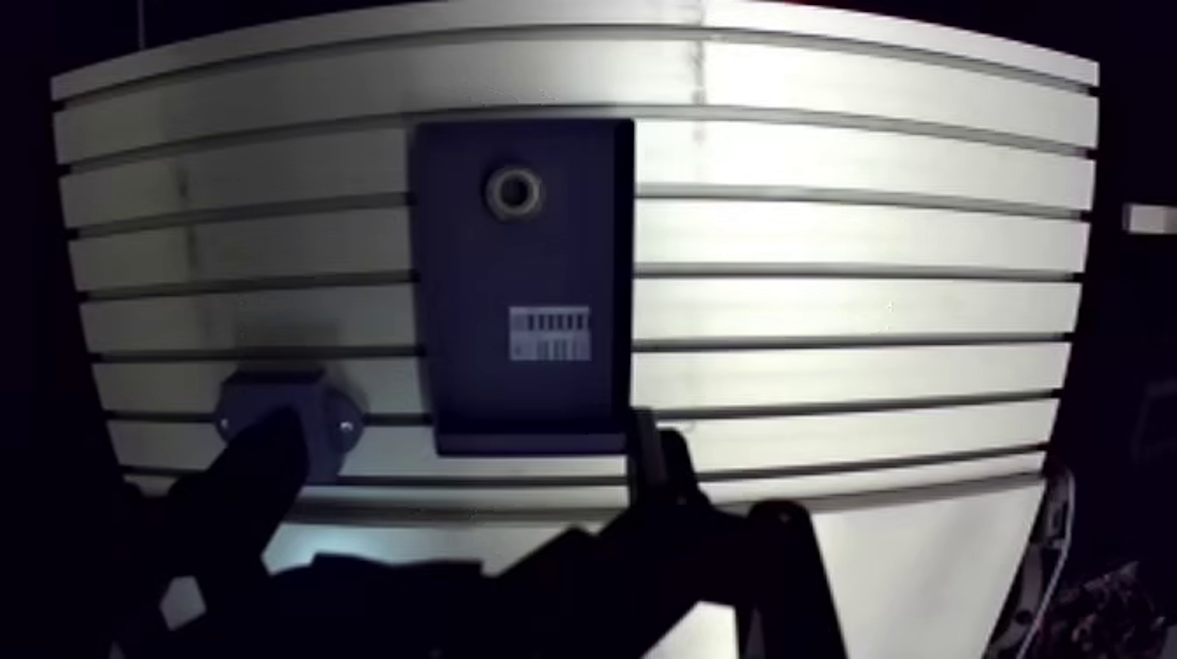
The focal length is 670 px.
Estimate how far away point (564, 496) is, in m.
0.474
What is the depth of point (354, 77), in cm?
37.6
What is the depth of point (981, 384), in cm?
45.3
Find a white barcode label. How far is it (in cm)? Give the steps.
Position in the image: (549, 328)
Opposite edges: (510, 333), (591, 333)
Size in pixels = 591 − 510 = 81 px
Real size ≈ 5.1 cm
Depth = focal length × real size ÷ size in pixels = 670 × 5.1 ÷ 81 = 42.2 cm
